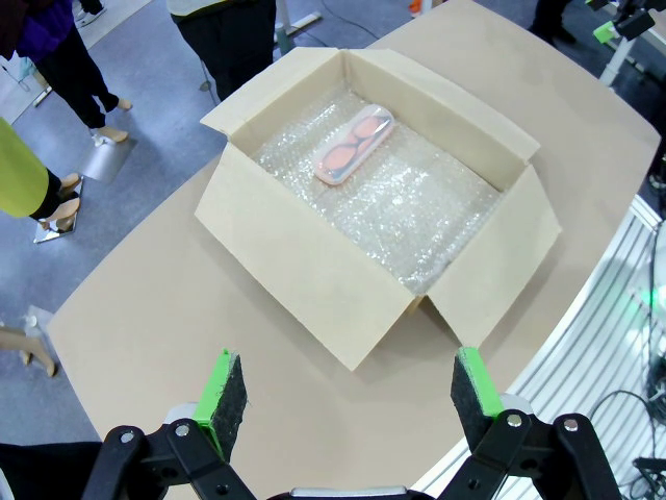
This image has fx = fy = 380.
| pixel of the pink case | 355,146 |
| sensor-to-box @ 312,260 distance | 19 inches |
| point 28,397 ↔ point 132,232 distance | 64 inches |
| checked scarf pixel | not in frame |
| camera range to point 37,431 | 52 inches |
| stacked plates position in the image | no stacked plates in view |
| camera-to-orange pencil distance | not in the image |
